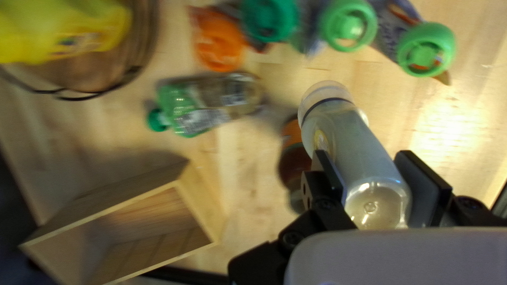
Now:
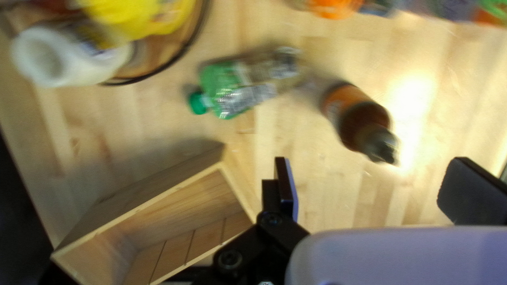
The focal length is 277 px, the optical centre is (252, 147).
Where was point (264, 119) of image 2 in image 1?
[224, 139]
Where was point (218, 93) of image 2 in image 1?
[175, 113]
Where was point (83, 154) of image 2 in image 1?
[61, 153]
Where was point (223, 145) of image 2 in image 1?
[187, 161]
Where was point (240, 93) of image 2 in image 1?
[197, 114]
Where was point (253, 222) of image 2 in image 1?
[209, 239]
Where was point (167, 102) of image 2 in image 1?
[131, 115]
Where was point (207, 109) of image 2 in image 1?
[166, 127]
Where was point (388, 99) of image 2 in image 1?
hidden
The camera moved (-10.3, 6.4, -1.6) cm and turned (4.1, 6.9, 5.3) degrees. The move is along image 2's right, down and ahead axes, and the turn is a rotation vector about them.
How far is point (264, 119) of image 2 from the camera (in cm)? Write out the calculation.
Match in image 1: (224, 139)
Lens distortion: small
Corrected for the turn = (224, 139) rotated by (-4.1, -6.9, -5.3) degrees = (190, 163)
Shift in x = 190 - 264 = -74 px
Pixels from centre = 190 - 252 = -62 px
Depth = (focal length * move right - pixels from centre * move ahead) / shift = (277 * (-10.3) - (-62) * (-1.6)) / (-74) = (-2853.1 - 99.2) / (-74) = -2952.3 / (-74) = 39.9 cm
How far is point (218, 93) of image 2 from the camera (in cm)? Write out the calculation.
Match in image 1: (175, 113)
Lens distortion: small
Corrected for the turn = (175, 113) rotated by (-4.1, -6.9, -5.3) degrees = (136, 141)
Shift in x = 136 - 218 = -82 px
Pixels from centre = 136 - 252 = -116 px
Depth = (focal length * move right - pixels from centre * move ahead) / shift = (277 * (-10.3) - (-116) * (-1.6)) / (-82) = (-2853.1 - 185.6) / (-82) = -3038.7 / (-82) = 37.1 cm
